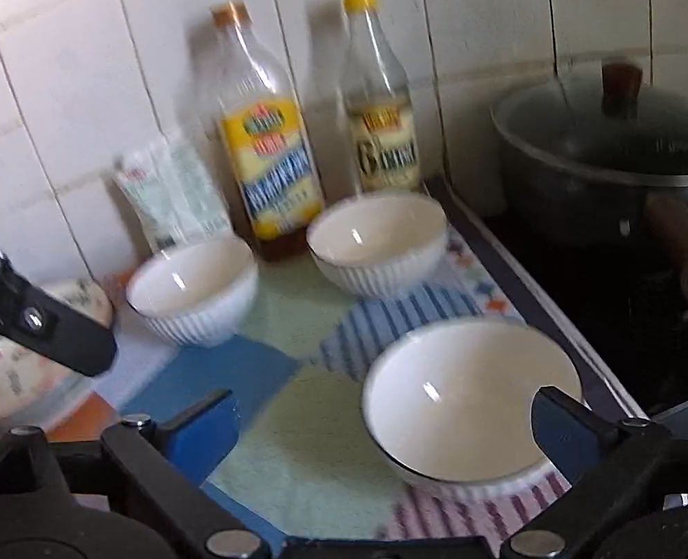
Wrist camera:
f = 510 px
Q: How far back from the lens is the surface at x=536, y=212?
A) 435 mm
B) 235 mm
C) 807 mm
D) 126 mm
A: A)
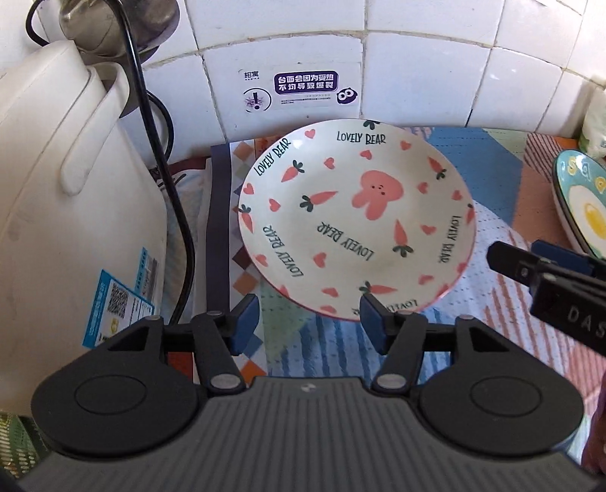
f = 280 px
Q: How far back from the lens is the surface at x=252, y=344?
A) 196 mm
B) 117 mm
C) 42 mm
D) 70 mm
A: A)
